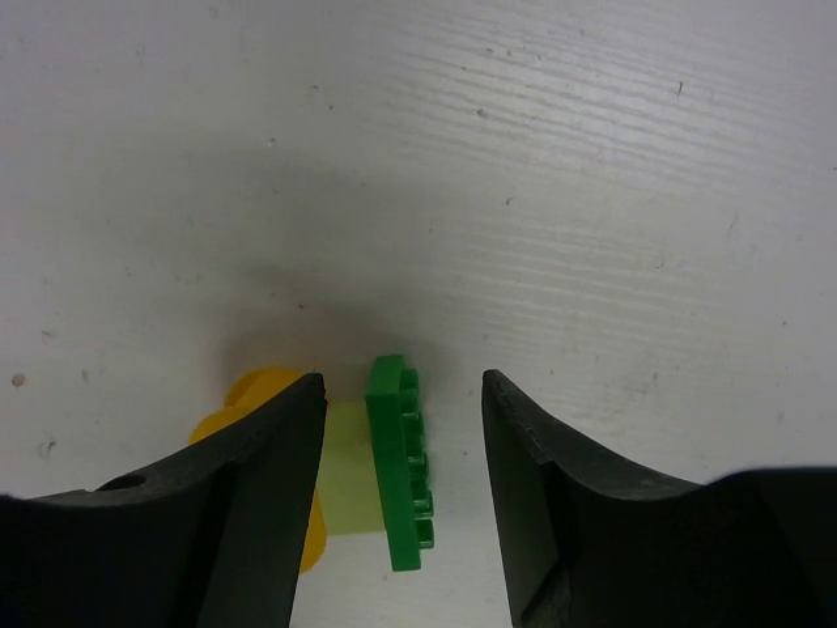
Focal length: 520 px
- Is it a move to the right to line the TCP up with the pale yellow-green lego @ (344, 471)?
= No.
- Under 0.05m from my fingertips to the dark green lego @ (399, 465)?
= Yes.
